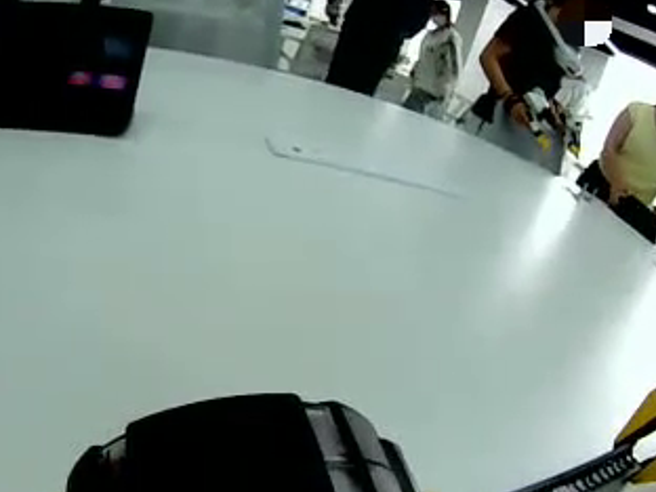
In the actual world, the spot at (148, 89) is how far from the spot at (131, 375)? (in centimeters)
52.3 cm
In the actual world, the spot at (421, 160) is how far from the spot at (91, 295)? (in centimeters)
61.5 cm
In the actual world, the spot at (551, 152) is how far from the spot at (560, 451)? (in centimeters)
146.5 cm
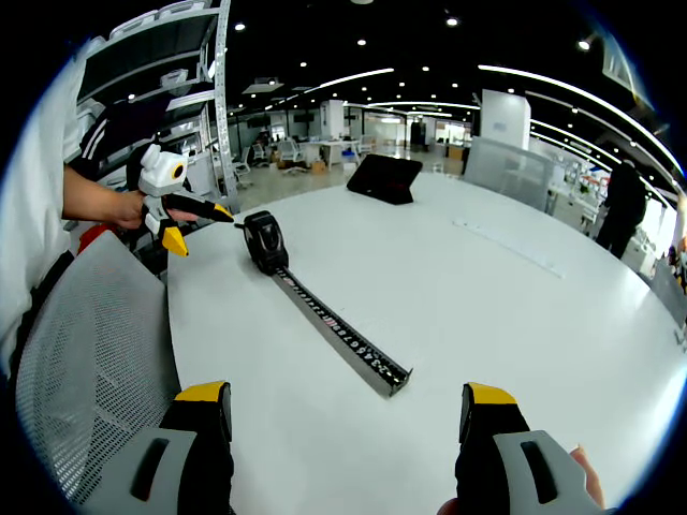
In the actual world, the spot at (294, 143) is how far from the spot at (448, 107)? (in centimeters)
406.4 cm
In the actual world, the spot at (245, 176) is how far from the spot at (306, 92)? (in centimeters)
270.9 cm
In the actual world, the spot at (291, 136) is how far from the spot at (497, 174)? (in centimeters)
539.2 cm
